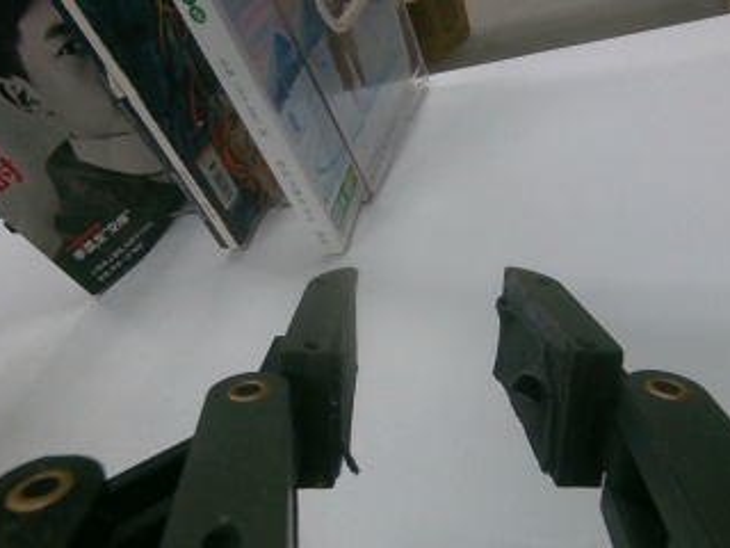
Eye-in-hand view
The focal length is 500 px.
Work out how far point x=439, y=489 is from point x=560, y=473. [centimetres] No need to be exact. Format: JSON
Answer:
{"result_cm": 12}
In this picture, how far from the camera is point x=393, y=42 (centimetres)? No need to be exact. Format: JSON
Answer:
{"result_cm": 35}
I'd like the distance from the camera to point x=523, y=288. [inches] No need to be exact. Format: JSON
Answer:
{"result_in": 4}
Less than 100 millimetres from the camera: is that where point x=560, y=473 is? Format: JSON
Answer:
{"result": true}
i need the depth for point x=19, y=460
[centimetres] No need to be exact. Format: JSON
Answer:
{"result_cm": 30}
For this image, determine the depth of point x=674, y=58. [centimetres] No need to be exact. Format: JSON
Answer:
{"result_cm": 30}
